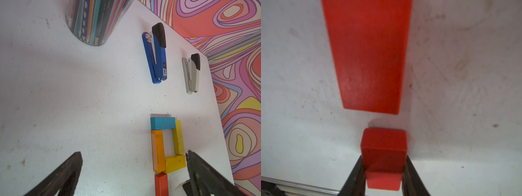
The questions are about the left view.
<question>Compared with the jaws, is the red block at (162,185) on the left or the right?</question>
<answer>I'd say right.</answer>
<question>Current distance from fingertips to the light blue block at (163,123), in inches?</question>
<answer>About 8.0 in from the light blue block at (163,123).</answer>
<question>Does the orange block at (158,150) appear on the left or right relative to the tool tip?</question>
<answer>That's right.</answer>
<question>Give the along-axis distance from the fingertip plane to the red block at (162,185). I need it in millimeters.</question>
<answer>75 mm along the approach axis.</answer>
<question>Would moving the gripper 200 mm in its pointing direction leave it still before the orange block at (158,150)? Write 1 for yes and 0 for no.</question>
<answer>0</answer>
